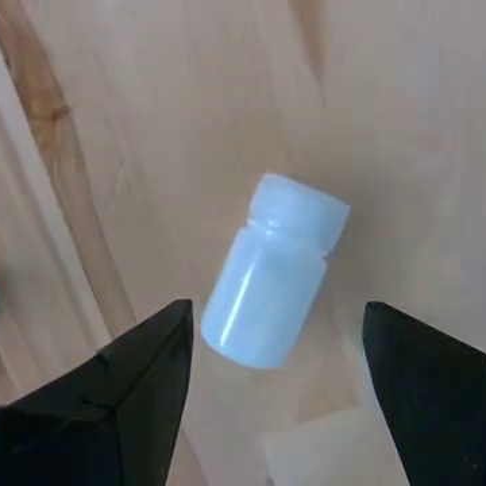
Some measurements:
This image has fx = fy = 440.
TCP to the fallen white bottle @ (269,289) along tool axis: 4 cm
